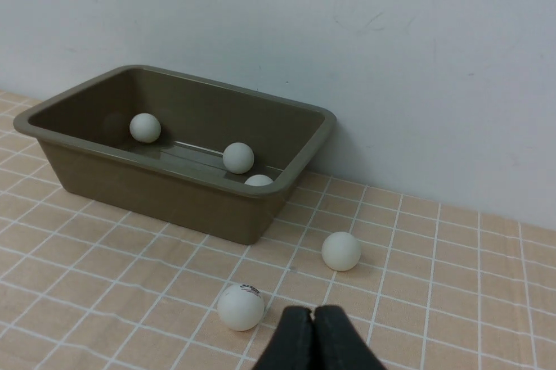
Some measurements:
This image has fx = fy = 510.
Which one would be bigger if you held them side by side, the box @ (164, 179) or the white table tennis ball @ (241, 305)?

box

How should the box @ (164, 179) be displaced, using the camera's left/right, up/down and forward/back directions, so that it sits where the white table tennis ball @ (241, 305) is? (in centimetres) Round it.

right: 9; down: 11; back: 8

